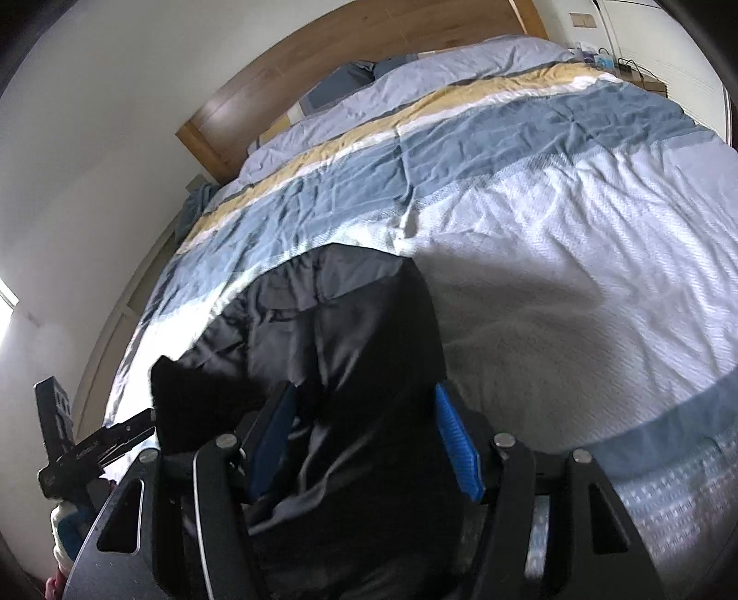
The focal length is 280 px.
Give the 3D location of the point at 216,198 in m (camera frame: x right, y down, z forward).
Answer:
(-0.699, -0.529, 1.133)

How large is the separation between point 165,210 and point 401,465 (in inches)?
78.25

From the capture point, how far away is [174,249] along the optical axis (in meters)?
1.477

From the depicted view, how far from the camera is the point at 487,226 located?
10.59 inches

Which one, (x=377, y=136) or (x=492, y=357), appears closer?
(x=492, y=357)

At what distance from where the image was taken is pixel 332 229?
0.421 meters

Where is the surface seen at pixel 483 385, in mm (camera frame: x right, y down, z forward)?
(82, 52, 180)

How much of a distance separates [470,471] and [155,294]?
1.065 metres

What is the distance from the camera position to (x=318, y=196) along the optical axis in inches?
21.10

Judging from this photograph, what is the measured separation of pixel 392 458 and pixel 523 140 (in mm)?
453

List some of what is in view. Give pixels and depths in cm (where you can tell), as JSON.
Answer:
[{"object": "bedspread", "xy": [554, 207], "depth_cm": 23.3}, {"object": "jacket", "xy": [350, 350]}, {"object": "white wall", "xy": [92, 138]}]

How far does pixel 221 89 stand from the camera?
0.930 m

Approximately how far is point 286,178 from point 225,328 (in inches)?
25.45

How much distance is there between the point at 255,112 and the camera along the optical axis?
41.17 inches

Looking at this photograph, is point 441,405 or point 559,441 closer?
point 441,405

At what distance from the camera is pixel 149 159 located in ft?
3.917

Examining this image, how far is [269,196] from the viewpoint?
724mm

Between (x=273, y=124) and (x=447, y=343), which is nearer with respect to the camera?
(x=447, y=343)
